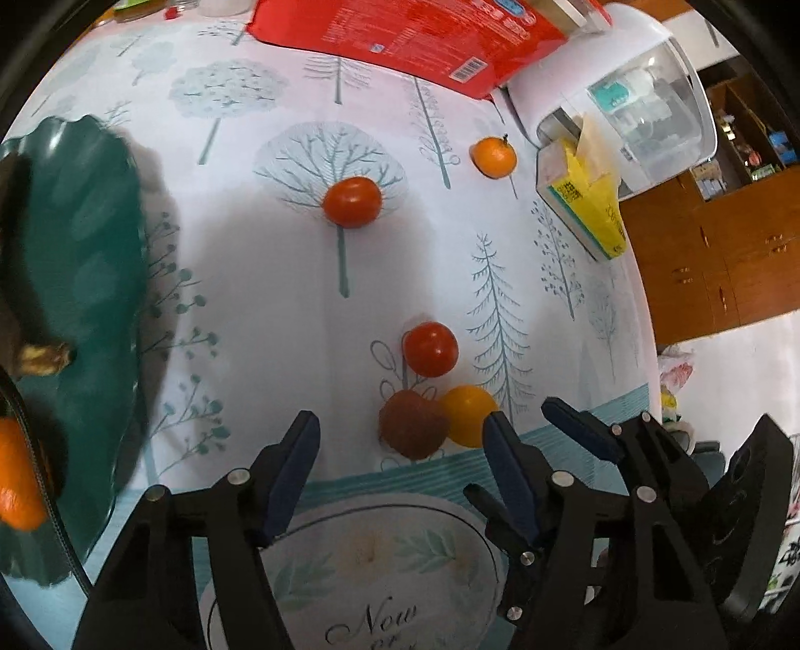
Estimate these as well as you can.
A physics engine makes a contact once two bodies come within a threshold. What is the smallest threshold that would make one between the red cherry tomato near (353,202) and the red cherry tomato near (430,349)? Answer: around 6 cm
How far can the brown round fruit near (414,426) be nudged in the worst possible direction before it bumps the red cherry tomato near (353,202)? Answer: around 9 cm
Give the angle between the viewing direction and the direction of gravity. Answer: around 33°
